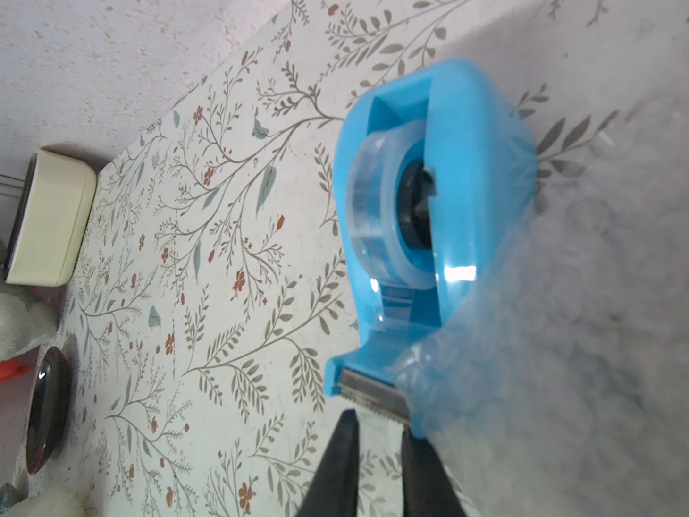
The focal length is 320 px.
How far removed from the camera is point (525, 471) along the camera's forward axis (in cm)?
9.1

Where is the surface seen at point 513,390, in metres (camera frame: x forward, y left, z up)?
(0.096, -0.054, -0.039)

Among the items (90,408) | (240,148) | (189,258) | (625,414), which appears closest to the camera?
(625,414)

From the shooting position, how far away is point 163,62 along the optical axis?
1.191 ft

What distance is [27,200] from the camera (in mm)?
529

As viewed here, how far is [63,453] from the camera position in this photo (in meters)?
0.451

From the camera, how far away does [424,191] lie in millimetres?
82

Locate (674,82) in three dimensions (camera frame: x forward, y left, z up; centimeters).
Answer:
(7.7, -9.2, 4.6)

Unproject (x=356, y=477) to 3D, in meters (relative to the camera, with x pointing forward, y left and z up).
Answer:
(0.081, -0.003, -0.051)

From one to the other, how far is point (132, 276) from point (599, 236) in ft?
1.373

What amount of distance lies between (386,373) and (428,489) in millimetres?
26

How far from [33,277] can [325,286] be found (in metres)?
0.616

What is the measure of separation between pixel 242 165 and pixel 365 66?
0.385 feet

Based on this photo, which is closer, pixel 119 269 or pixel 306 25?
pixel 306 25

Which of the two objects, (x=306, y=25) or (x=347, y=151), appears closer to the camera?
(x=347, y=151)

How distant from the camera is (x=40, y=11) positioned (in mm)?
320

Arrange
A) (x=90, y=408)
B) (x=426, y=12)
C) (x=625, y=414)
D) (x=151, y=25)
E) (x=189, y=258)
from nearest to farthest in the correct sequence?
(x=625, y=414) → (x=426, y=12) → (x=189, y=258) → (x=151, y=25) → (x=90, y=408)

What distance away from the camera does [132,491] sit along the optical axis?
0.944 ft

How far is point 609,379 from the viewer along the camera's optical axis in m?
0.080

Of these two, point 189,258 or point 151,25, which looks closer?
point 189,258

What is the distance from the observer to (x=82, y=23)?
0.328m

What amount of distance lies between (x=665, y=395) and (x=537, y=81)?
97 millimetres

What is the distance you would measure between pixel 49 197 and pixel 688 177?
2.319 feet
